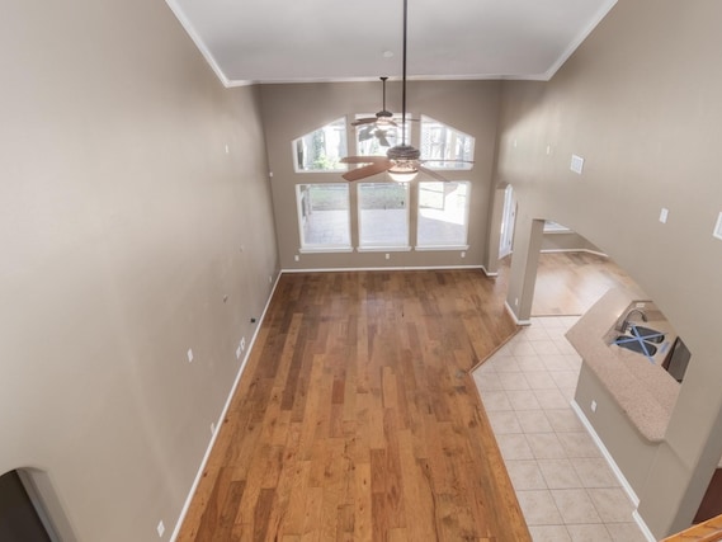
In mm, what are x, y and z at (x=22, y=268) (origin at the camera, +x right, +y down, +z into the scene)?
(-1895, -15, 2525)

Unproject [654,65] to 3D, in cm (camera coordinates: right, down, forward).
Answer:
(258, -181, 379)

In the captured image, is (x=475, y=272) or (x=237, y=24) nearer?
(x=237, y=24)

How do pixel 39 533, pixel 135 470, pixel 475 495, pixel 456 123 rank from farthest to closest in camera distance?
pixel 456 123 > pixel 475 495 > pixel 135 470 > pixel 39 533

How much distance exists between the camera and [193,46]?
507 centimetres

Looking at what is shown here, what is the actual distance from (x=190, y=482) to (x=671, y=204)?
5.44 m

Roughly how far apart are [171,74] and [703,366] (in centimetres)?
547

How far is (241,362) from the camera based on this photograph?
22.5 ft

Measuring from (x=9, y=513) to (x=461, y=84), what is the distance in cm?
884

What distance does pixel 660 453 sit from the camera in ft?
13.1

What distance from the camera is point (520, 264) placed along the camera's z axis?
7716 millimetres

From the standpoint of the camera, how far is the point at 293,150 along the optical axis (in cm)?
917

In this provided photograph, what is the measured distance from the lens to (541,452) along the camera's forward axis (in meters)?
5.25

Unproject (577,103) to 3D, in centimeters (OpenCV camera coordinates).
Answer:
(261, -202, 522)

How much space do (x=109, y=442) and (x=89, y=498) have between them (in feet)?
1.24

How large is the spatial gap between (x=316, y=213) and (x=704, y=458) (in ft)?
27.1

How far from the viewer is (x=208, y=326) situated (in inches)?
214

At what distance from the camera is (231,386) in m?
6.33

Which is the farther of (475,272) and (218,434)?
(475,272)

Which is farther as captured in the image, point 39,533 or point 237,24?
point 237,24

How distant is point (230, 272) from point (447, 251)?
17.7 ft

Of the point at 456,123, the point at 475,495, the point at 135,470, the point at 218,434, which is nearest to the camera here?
the point at 135,470

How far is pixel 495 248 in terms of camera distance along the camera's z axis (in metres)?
9.65
